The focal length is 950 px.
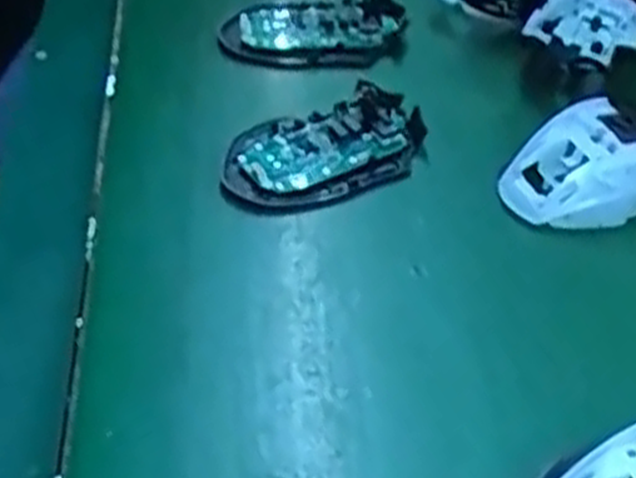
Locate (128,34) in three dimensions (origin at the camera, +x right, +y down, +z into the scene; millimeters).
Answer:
(-119, -128, 607)

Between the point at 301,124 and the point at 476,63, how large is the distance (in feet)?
0.456

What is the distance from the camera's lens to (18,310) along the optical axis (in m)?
0.432

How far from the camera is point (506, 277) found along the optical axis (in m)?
0.468

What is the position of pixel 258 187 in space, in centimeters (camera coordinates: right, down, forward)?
(-3.0, -2.6, 48.9)

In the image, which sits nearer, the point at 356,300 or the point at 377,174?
the point at 356,300

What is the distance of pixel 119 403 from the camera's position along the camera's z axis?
0.402 meters

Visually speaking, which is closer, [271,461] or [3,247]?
[271,461]

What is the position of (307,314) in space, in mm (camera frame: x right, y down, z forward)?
(-5, 35, 434)

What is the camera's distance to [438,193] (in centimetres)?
50.1

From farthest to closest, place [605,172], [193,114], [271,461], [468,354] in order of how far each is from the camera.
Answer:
[193,114] → [605,172] → [468,354] → [271,461]

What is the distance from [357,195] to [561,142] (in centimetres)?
10.9

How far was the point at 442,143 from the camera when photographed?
1.721ft

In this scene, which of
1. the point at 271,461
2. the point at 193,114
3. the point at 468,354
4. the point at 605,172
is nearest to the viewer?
the point at 271,461

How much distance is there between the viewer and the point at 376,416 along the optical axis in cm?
39.8

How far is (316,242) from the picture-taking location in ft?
1.549

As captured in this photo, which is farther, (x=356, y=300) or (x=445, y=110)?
(x=445, y=110)

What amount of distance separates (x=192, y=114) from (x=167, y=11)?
0.115m

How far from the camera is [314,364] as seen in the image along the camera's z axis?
0.414 m

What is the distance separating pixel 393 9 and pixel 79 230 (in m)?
0.257

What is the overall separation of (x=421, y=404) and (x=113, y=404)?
131 millimetres

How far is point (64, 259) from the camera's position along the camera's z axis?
1.489 feet

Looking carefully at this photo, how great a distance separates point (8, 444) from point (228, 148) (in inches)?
8.12
